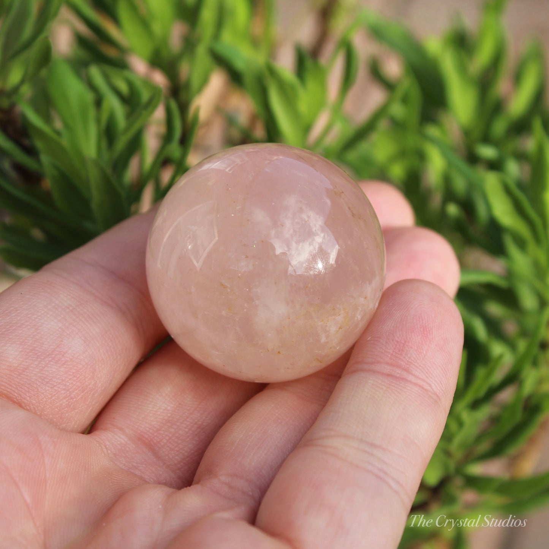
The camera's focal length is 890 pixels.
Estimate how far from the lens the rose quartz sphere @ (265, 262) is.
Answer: 16.1 centimetres.
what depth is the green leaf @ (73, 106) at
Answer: 20.1 centimetres.
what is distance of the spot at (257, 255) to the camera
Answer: 16.1 centimetres.
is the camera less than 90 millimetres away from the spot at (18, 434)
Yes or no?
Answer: No.
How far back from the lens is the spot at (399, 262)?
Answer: 19.9 centimetres.
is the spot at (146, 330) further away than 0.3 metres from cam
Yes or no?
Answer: No.
